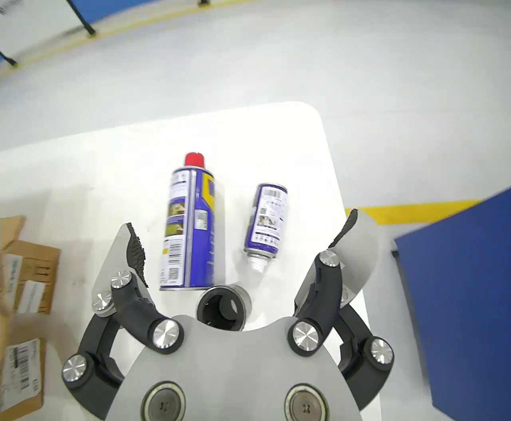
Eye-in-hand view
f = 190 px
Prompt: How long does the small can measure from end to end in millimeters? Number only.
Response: 113

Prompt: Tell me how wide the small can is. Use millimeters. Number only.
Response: 42

